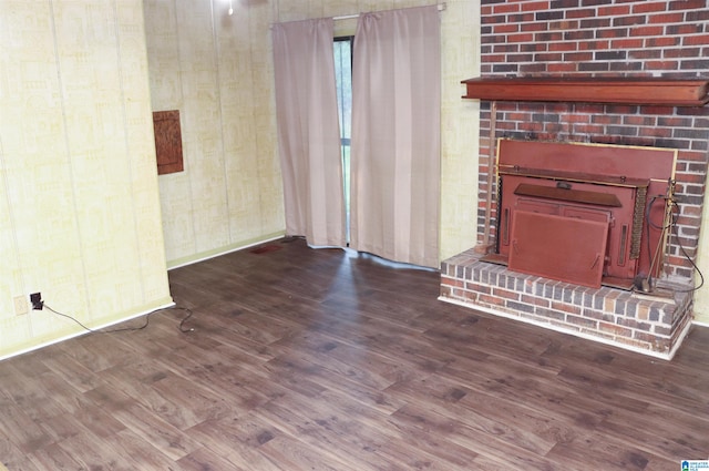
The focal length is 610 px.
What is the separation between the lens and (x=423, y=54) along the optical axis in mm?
4480

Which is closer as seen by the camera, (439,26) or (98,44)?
(98,44)

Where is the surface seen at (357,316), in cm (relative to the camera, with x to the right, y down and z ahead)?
(2, 53, 402)

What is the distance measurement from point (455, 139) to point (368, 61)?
944 millimetres

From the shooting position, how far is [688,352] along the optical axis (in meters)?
3.38

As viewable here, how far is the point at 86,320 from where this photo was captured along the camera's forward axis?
3904 millimetres

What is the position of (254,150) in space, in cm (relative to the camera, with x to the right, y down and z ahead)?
(-92, -79, 563)

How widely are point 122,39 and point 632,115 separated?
10.3 ft

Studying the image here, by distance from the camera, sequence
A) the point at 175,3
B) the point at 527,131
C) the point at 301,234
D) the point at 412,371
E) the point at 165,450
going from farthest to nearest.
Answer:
1. the point at 301,234
2. the point at 175,3
3. the point at 527,131
4. the point at 412,371
5. the point at 165,450

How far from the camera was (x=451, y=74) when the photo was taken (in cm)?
446

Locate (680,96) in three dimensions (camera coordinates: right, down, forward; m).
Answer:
(1.72, -0.73, 3.23)

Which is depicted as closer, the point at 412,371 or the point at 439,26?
the point at 412,371

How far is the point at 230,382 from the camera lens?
3219mm

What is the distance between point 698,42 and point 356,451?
283 centimetres

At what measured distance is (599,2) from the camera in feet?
12.0

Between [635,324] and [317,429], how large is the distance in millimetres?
1889

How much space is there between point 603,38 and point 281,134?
2.94m

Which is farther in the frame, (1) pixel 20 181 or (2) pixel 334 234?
(2) pixel 334 234

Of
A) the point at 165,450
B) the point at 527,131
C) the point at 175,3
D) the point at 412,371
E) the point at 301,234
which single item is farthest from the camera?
the point at 301,234

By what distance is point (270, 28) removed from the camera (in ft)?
18.0

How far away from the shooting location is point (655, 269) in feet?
12.0

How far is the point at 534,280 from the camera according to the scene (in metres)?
3.81

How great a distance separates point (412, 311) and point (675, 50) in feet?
7.18
